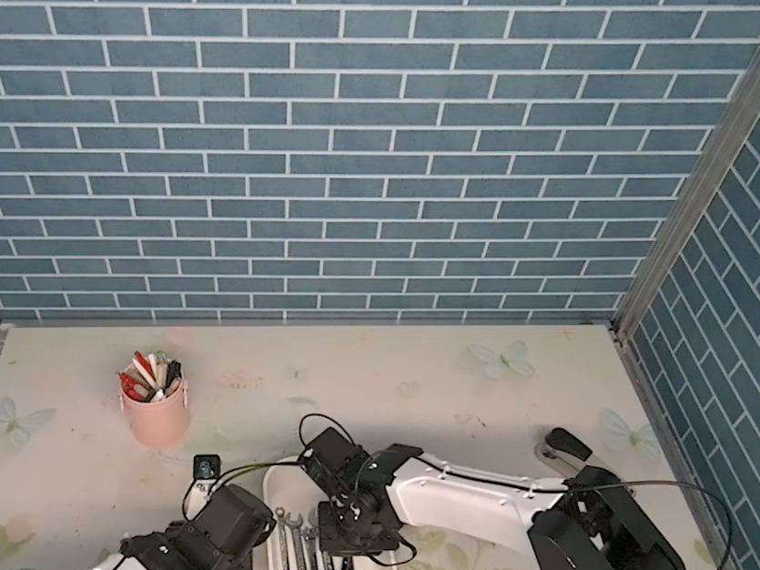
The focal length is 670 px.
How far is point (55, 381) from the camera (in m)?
1.16
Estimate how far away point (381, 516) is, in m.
0.71
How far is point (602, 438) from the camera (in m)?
1.09
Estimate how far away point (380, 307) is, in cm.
124.2
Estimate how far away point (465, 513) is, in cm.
60.7
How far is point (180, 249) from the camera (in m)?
1.14
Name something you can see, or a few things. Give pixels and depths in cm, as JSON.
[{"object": "pens in cup", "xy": [153, 376], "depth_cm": 103.2}]
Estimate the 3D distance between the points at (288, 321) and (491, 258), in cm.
38.1
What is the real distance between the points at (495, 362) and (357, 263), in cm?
30.2
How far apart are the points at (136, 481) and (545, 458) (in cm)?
63.8
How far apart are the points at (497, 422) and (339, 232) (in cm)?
40.9
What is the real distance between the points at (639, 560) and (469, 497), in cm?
14.2
